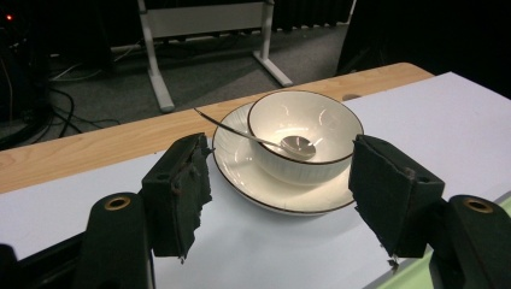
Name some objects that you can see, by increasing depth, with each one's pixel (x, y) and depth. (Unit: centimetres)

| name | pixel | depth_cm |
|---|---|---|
| white bowl | [330, 127] | 29.2 |
| metal spoon | [298, 147] | 29.5 |
| white plate | [233, 154] | 30.5 |
| white metal stand | [200, 19] | 153.6 |

